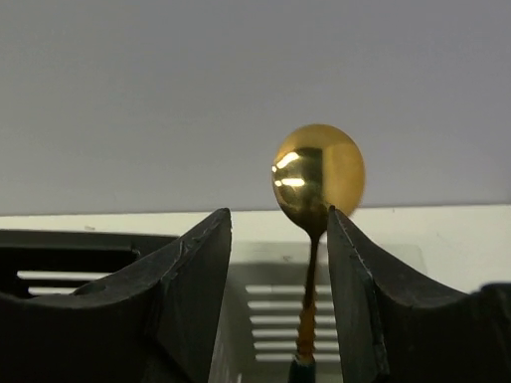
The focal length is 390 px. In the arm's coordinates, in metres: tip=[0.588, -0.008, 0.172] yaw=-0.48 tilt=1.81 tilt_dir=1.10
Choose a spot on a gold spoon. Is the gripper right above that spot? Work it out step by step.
Gold spoon: pixel (317, 166)
Where the gripper would land: (279, 280)
Gap right in the image ≈ 0.015 m
Gap up in the image ≈ 0.018 m
Image right, in the arm's axes = (cos(yaw), sin(yaw)) = (cos(-0.48), sin(-0.48)) = (0.887, -0.462)
Image up, in the arm's axes = (-sin(yaw), cos(yaw)) = (0.462, 0.887)
Move = gap right × image right + gap up × image up = 0.015 × (0.887, -0.462) + 0.018 × (0.462, 0.887) = (0.022, 0.009) m
New position = tip + move = (0.588, -0.008) + (0.022, 0.009) = (0.610, 0.001) m
Distance to move = √(0.022² + 0.009²) = 0.024 m
Lined up (within 0.02 m)? 0.024 ≥ 0.02, so no
